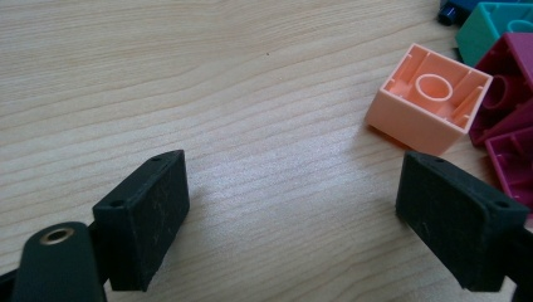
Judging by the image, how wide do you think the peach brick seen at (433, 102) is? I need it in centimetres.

I'd estimate 3.1 cm.

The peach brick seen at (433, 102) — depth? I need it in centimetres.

The depth is 9.8 cm.

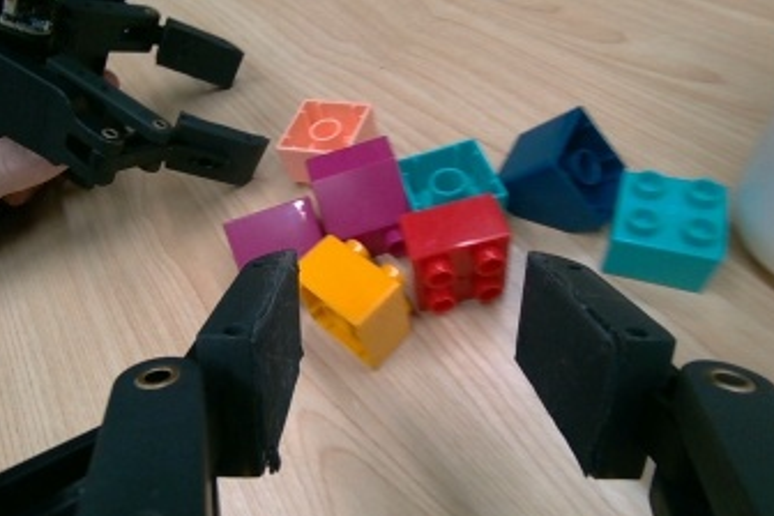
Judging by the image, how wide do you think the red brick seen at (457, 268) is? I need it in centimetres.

I'd estimate 3.0 cm.

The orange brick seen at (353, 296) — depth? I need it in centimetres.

The depth is 14.8 cm.

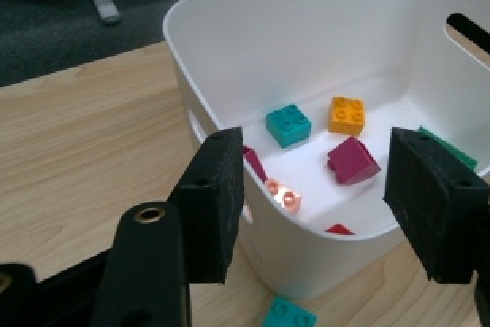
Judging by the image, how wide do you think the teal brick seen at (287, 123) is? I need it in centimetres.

I'd estimate 3.7 cm.

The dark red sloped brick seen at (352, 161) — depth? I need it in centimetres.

The depth is 29.8 cm.

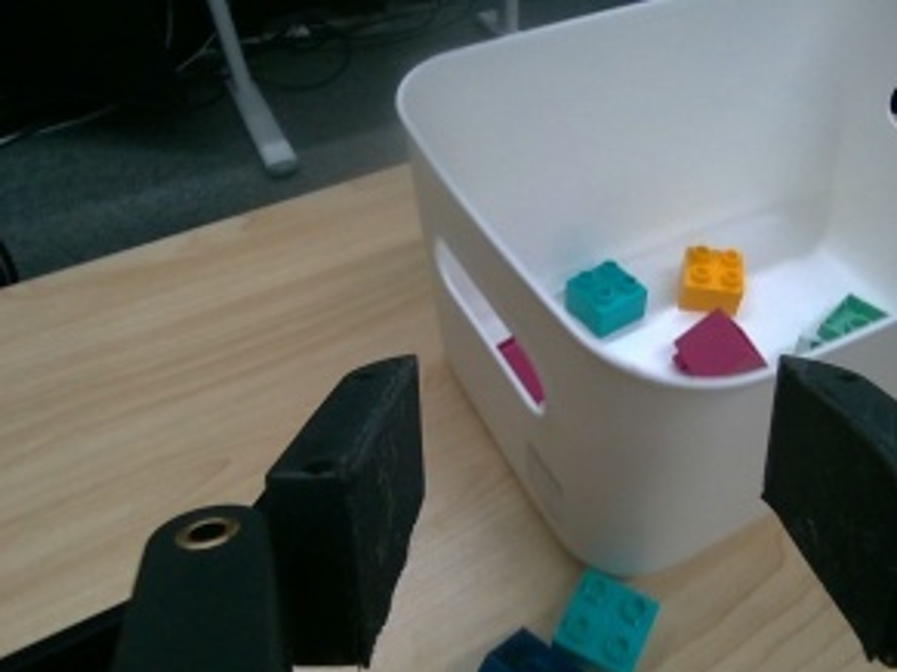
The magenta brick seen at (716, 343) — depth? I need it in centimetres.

The depth is 32.4 cm.

